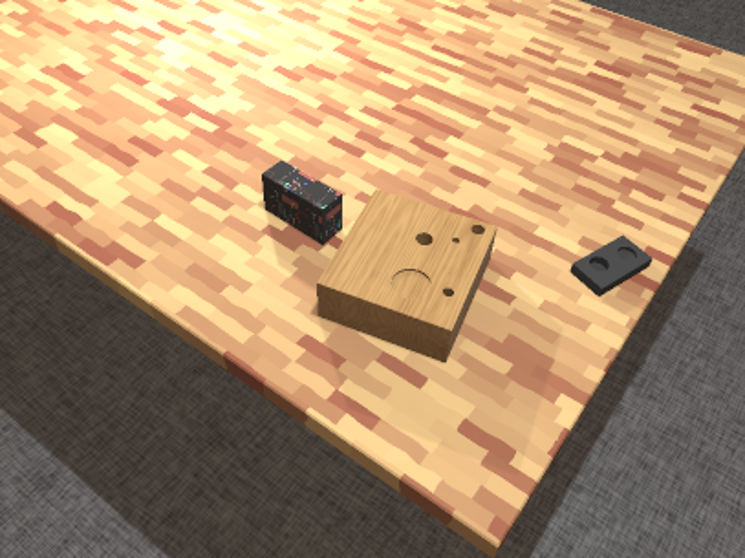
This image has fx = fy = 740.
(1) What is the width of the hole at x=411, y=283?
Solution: approx. 0.043 meters
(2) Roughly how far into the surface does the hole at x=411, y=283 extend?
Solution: approx. 0.003 meters
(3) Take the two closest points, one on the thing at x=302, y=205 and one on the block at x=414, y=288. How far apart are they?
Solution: approx. 0.031 meters
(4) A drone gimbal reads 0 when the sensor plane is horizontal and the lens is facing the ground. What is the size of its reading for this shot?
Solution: approx. 41°
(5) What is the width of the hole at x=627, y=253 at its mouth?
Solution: approx. 0.023 meters
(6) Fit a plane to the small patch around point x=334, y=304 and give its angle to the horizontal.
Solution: approx. 90°
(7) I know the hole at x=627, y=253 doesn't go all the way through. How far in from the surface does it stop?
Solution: approx. 0.006 meters
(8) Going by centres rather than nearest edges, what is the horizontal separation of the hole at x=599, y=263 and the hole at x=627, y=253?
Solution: approx. 0.041 meters
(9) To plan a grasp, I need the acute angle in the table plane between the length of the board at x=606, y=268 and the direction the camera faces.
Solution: approx. 53°
